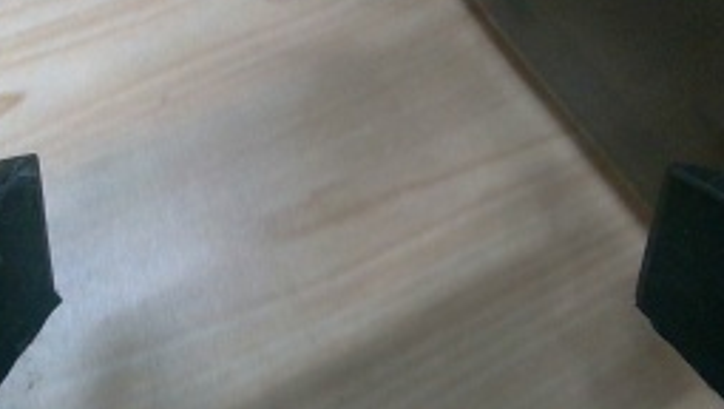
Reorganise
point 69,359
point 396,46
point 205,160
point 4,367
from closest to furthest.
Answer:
1. point 4,367
2. point 69,359
3. point 205,160
4. point 396,46

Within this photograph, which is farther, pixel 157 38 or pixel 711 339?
pixel 157 38

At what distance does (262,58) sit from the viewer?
0.14 m

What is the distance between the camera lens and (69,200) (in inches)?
4.81

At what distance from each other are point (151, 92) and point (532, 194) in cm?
8.9

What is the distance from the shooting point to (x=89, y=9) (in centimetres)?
14.1

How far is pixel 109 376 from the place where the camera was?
4.37 inches

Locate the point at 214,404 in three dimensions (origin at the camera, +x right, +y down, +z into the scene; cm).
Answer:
(-2.7, 3.7, 11.3)

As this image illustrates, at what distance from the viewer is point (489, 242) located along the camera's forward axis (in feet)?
0.45

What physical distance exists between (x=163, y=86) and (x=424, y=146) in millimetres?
62

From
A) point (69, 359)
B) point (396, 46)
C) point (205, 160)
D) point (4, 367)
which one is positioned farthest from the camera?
point (396, 46)

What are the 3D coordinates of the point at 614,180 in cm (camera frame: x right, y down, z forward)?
(5.6, -0.6, 14.6)

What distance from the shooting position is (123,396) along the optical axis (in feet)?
0.36

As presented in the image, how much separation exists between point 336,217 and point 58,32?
0.263 ft

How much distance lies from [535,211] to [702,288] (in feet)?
0.18

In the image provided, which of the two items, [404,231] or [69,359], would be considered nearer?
[69,359]

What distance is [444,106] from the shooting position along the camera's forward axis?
0.484ft

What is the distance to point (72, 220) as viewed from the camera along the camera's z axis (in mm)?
121

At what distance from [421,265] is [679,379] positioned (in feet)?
0.18

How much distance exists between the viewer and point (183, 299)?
0.12m

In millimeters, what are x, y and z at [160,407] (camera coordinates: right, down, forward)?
(-37, 37, 111)

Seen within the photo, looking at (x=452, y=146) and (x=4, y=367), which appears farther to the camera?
(x=452, y=146)

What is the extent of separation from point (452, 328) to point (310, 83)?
0.06 metres
